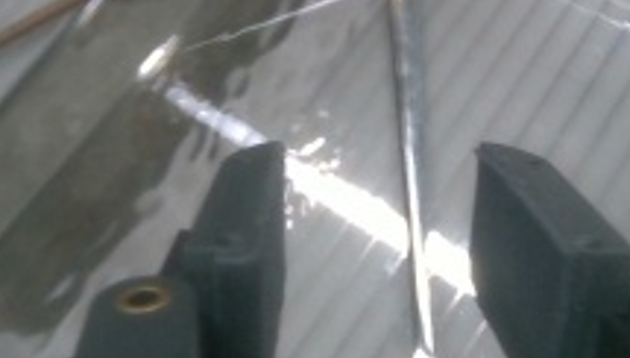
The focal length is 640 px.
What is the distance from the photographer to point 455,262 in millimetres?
195

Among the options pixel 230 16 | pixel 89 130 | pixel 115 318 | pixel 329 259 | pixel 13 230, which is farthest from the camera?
pixel 230 16

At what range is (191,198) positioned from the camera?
217 millimetres

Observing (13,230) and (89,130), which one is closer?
(13,230)

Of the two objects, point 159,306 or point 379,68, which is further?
point 379,68

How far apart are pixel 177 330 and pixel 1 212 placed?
0.125m

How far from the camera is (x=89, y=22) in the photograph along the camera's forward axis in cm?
16.0

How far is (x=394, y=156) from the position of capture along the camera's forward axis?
21.2cm

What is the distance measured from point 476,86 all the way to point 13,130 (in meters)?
0.143

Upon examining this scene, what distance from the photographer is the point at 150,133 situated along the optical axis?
23.0cm

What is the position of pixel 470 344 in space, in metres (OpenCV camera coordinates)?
(0.045, 0.048, 0.186)

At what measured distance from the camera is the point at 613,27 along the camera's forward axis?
0.702 ft

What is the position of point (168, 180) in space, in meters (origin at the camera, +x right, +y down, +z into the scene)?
(-0.051, 0.000, 0.221)

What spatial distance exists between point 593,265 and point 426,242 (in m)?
0.128

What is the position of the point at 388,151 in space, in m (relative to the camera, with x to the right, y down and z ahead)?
(0.024, -0.009, 0.213)

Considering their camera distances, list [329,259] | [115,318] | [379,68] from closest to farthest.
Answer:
[115,318], [329,259], [379,68]

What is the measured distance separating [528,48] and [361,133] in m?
0.065

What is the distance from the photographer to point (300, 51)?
9.11 inches

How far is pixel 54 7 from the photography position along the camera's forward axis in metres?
0.260

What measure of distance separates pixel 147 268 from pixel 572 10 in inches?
6.71

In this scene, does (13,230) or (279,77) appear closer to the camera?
(13,230)

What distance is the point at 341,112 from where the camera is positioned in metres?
0.221

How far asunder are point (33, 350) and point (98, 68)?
3.94 inches
